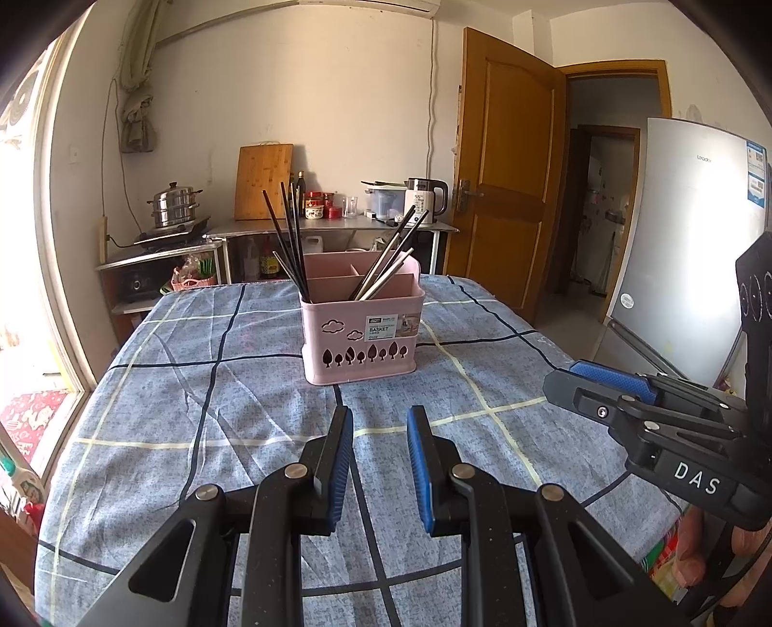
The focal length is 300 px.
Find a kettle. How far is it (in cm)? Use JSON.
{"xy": [419, 194], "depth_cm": 126.1}
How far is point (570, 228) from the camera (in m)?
2.627
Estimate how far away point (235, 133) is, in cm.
122.6
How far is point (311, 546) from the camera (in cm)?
18.6
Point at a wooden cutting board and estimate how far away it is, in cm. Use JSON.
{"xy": [264, 166], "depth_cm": 133.7}
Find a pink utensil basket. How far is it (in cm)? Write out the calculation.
Position in the image: (355, 340)
Opposite edges: (302, 318), (420, 317)
Apparent size = √((420 − 302)² + (318 − 317)²) = 118 px
Real size ≈ 14.0 cm
Depth = focal length × real size ÷ apparent size = 300 × 14.0 ÷ 118 = 35.6 cm
